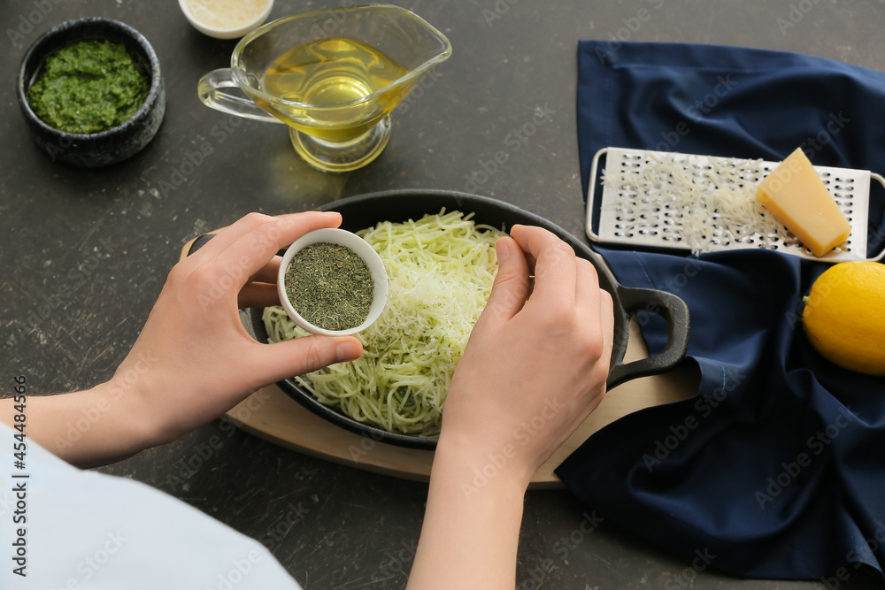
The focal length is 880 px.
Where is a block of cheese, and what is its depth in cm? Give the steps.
Location: (804, 204)
Endpoints: (776, 167), (835, 246)
Apparent size = sqrt((835 - 776)^2 + (246 - 167)^2) = 99 px
Physical size: about 7.4 cm
Distance from the camera = focal length * physical size / apparent size = 880 * 7.4 / 99 = 65.8 cm
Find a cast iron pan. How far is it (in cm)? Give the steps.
Location: (498, 218)
Endpoints: (190, 250), (686, 314)
Apparent size = sqrt((686 - 190)^2 + (314 - 250)^2) = 500 px
Physical size: about 33.1 cm
Distance from the camera = focal length * physical size / apparent size = 880 * 33.1 / 500 = 58.3 cm
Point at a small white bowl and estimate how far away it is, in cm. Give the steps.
Location: (358, 251)
Endpoints: (281, 262), (387, 290)
Apparent size = sqrt((387 - 281)^2 + (290 - 262)^2) = 110 px
Physical size: about 6.7 cm
Distance from the camera = focal length * physical size / apparent size = 880 * 6.7 / 110 = 53.6 cm
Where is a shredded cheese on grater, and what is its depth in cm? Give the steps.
Location: (693, 200)
Endpoints: (603, 182), (780, 225)
Apparent size = sqrt((780 - 603)^2 + (225 - 182)^2) = 182 px
Physical size: about 14.0 cm
Distance from the camera = focal length * physical size / apparent size = 880 * 14.0 / 182 = 67.7 cm
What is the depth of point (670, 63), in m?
0.738
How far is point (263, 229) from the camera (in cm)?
50.0
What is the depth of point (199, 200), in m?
0.695
